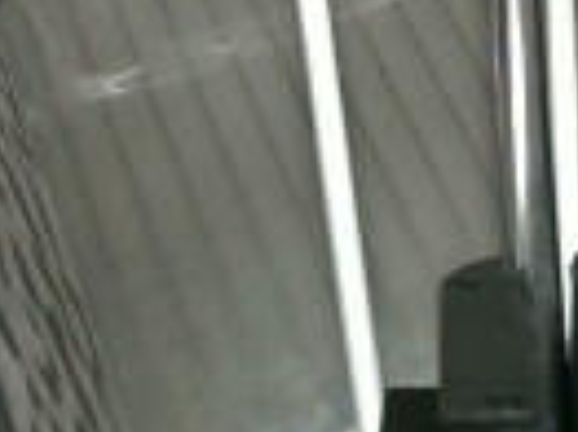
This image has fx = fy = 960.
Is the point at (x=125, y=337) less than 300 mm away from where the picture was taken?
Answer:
yes
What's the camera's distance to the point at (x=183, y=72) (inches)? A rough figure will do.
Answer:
~9 in
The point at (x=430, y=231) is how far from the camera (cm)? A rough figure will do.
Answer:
~21 cm
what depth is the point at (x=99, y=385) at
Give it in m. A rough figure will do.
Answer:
~0.20 m
